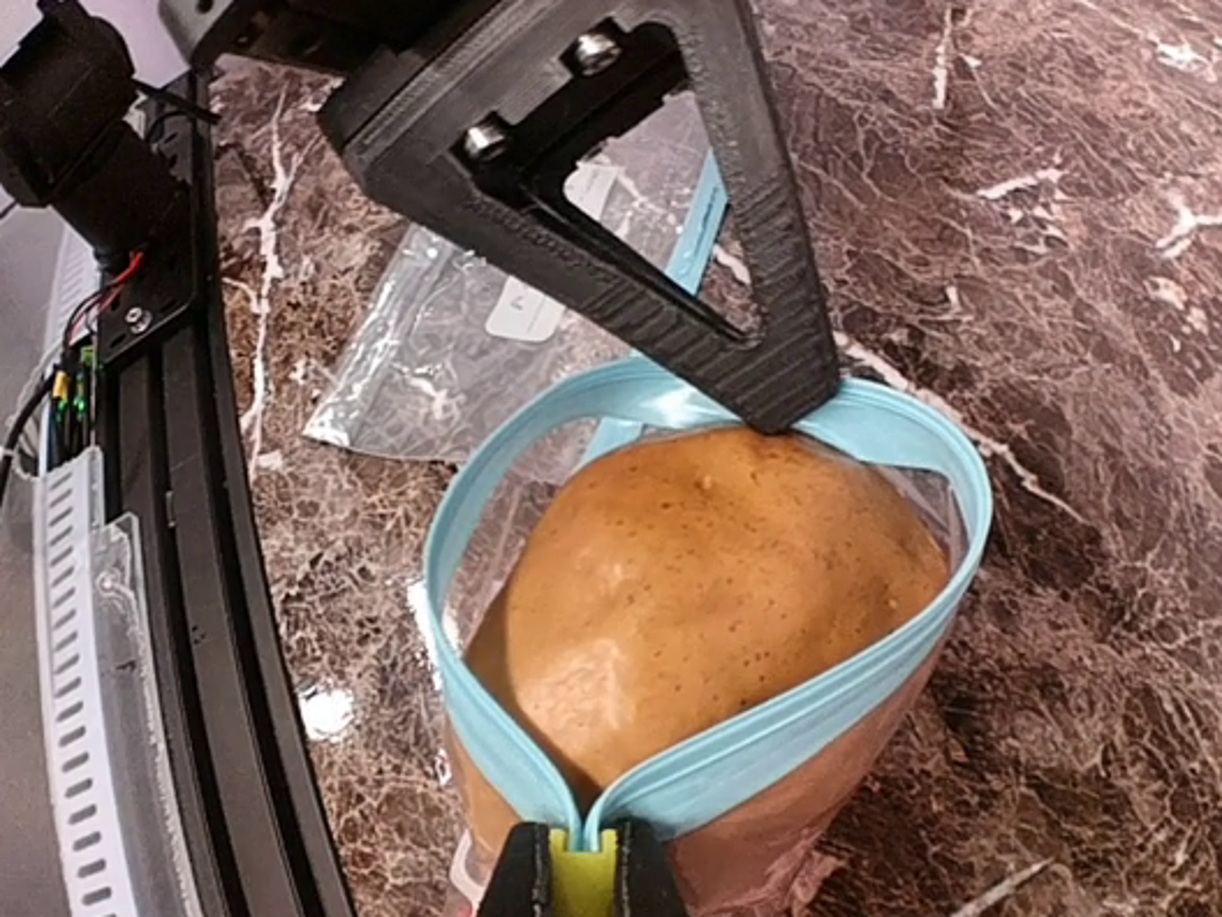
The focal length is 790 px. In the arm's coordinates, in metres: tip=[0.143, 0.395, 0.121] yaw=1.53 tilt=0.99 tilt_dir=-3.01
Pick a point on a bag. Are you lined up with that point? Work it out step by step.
Bag: pixel (744, 797)
Spot straight below the gripper: (583, 856)
Offset right in the image ~ 0.021 m
Offset up in the image ~ 0.007 m
Image right, in the arm's axes = (cos(yaw), sin(yaw)) = (cos(1.53), sin(1.53)) = (0.041, 0.999)
Image up, in the arm's axes = (-sin(yaw), cos(yaw)) = (-0.999, 0.041)
Move = offset right * image right + offset up * image up = 0.021 * (0.041, 0.999) + 0.007 * (-0.999, 0.041) = (-0.006, 0.021) m
Goal = tip + move = (0.143, 0.395) + (-0.006, 0.021) = (0.137, 0.416) m
Length of the move = sqrt((-0.006)**2 + 0.021**2) = 0.022 m
Lined up (within 0.02 m)? 0.022 >= 0.02, so no
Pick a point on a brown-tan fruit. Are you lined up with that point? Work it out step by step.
Brown-tan fruit: pixel (718, 566)
Spot straight below the gripper: (583, 856)
Offset right in the image ~ 0.020 m
Offset up in the image ~ 0.036 m
Image right, in the arm's axes = (cos(yaw), sin(yaw)) = (cos(1.53), sin(1.53)) = (0.041, 0.999)
Image up, in the arm's axes = (-sin(yaw), cos(yaw)) = (-0.999, 0.041)
Move = offset right * image right + offset up * image up = 0.020 * (0.041, 0.999) + 0.036 * (-0.999, 0.041) = (-0.035, 0.021) m
Goal = tip + move = (0.143, 0.395) + (-0.035, 0.021) = (0.108, 0.416) m
Length of the move = sqrt((-0.035)**2 + 0.021**2) = 0.041 m
Lined up (within 0.02 m)? 0.041 >= 0.02, so no
